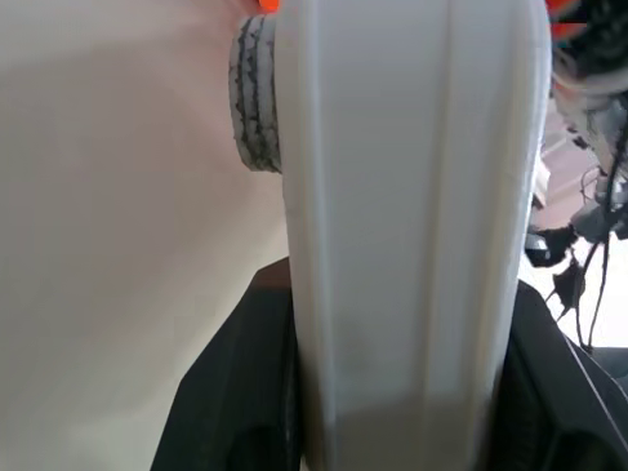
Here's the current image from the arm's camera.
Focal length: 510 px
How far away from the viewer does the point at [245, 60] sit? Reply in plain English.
6.7 cm.
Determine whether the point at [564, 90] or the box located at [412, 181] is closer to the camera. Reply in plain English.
It looks like the box located at [412, 181] is nearer.
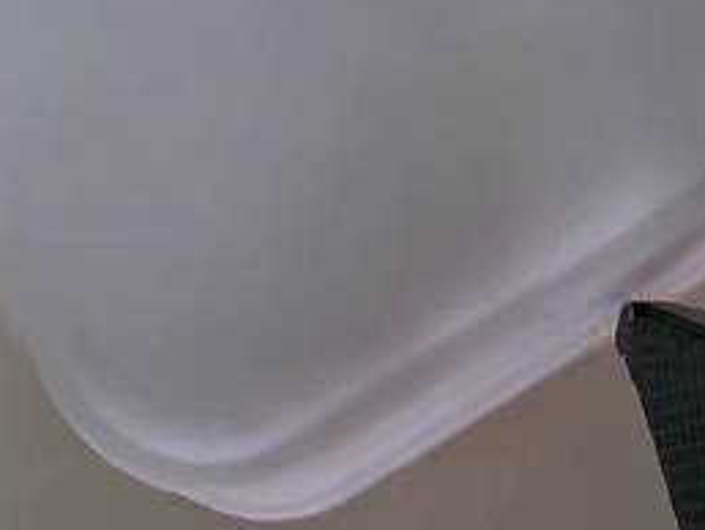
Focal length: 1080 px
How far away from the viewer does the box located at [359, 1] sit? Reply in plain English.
10.5 cm.
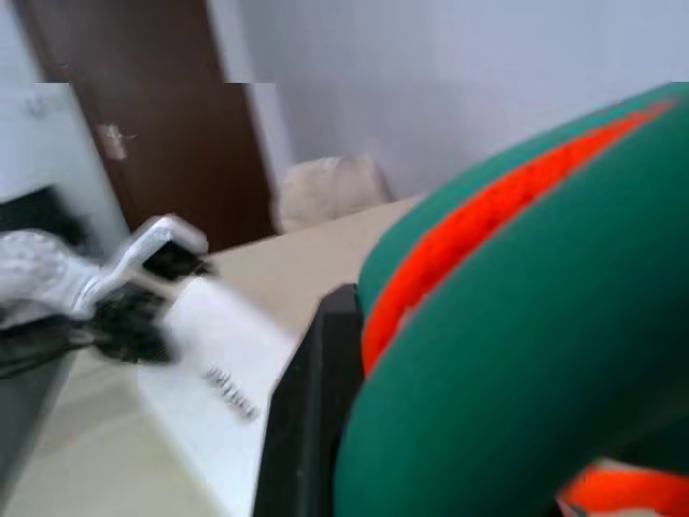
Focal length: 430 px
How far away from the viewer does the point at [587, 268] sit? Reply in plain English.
4.7 cm.
